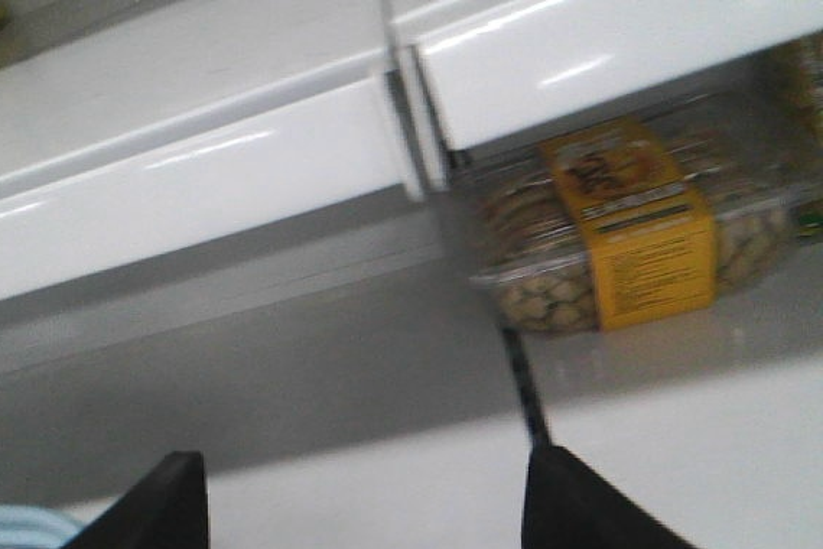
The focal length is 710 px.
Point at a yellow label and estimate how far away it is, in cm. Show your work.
Position in the image: (644, 223)
Edges: (583, 238), (702, 197)
Size in pixels = √((702 - 583)² + (238 - 197)²) = 126 px
True size ≈ 7.3 cm
Distance from the camera = focal length × true size / size in pixels = 710 × 7.3 / 126 = 41.1 cm
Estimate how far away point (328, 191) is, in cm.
20.3
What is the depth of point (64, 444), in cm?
62.8
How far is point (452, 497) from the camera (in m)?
0.447
